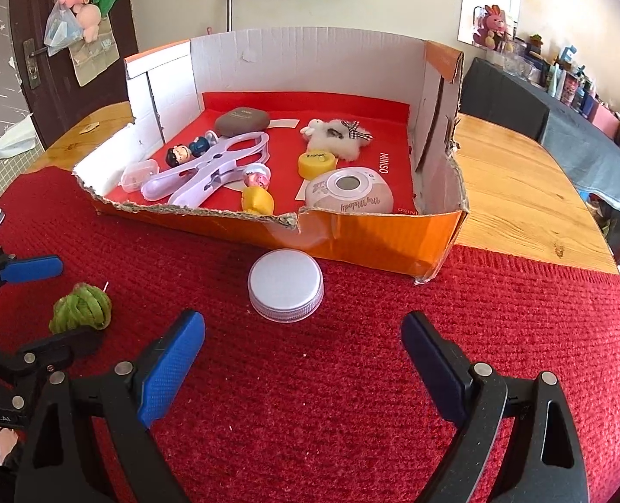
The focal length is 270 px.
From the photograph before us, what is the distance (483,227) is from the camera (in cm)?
18.0

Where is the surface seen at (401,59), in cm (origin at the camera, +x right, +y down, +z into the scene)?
(9.4, -19.2, 20.7)

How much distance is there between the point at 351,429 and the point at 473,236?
15.6 centimetres

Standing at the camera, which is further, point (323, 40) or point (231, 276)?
point (323, 40)

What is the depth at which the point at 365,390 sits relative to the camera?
109 mm

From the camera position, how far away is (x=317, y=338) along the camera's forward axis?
0.126 m

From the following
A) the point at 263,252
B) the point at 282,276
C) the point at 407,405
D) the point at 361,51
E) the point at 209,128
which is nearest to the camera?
the point at 407,405

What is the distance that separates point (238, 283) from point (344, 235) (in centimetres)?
6.7

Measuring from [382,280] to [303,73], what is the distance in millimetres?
240

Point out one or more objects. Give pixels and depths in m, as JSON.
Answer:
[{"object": "wooden table", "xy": [516, 188], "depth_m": 0.218}, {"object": "red mat", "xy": [347, 396], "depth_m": 0.108}, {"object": "white plush", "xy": [336, 134], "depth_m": 0.224}, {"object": "round white lid", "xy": [285, 286], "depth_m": 0.131}, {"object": "orange cardboard box", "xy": [360, 234], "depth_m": 0.111}]

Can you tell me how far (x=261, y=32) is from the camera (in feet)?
0.714

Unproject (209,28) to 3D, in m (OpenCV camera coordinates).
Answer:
(-0.495, -1.107, 0.911)

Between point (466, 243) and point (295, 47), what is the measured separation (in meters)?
0.256

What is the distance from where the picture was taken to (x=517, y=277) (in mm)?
144

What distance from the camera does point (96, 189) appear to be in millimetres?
178

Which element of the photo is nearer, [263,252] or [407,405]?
[407,405]

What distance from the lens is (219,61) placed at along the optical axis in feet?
0.809

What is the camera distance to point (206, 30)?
0.934m
